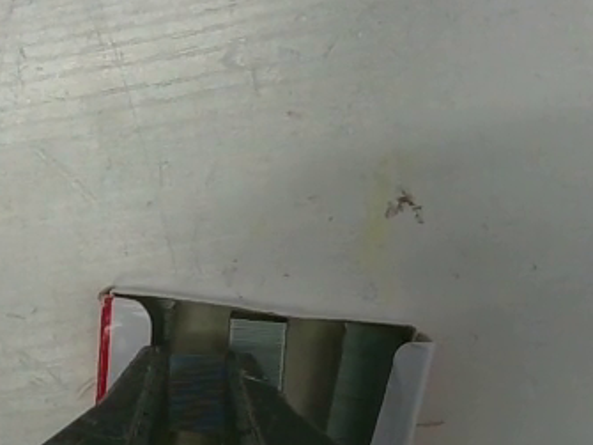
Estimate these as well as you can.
Fingertips to the small open card tray @ (413, 383): how far? No need to be exact. Answer in a sentence. It's 5 cm.
